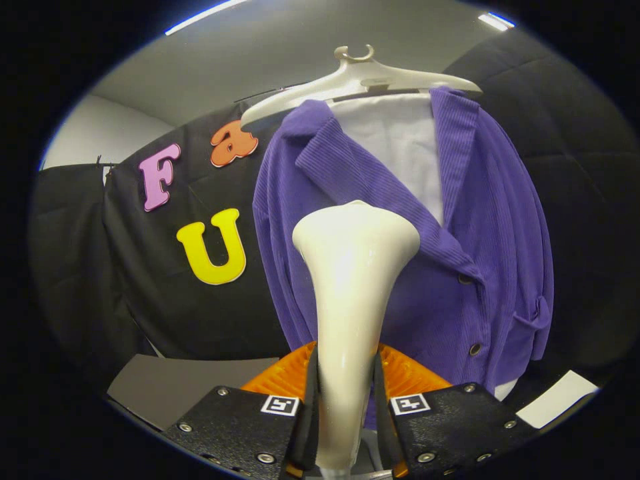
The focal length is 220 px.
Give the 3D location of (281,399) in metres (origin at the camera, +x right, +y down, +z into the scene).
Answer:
(-0.018, 0.072, 0.064)

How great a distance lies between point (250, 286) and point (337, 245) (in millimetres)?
772

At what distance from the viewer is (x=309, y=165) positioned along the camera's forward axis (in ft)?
0.650

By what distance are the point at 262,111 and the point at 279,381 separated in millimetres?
329

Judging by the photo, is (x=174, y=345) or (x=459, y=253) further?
(x=174, y=345)

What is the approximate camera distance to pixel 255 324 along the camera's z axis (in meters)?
0.816

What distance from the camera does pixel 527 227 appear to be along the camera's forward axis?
0.177 m

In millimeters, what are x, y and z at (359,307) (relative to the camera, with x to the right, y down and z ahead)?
(21, 43, 114)

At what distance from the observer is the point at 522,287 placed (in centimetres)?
18.3

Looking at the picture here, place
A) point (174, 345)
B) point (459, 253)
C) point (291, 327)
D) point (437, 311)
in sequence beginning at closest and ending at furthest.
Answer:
point (459, 253) → point (437, 311) → point (291, 327) → point (174, 345)

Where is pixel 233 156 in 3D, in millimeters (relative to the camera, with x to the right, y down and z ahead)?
(-373, -402, 807)

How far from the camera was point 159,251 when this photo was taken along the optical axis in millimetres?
779

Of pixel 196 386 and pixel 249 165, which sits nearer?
pixel 196 386

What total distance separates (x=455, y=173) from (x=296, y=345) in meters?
0.309

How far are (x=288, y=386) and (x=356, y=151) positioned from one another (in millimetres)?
225

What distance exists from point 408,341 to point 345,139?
10.54 inches

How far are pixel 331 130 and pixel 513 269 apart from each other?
27.1 centimetres

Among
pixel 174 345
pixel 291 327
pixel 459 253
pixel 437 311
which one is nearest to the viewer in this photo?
pixel 459 253

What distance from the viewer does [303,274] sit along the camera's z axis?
21.7 centimetres

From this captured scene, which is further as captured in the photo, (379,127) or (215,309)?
(215,309)

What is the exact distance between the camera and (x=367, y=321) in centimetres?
11.3

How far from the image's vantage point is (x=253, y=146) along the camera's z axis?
0.803 metres

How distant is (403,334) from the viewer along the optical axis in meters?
0.216
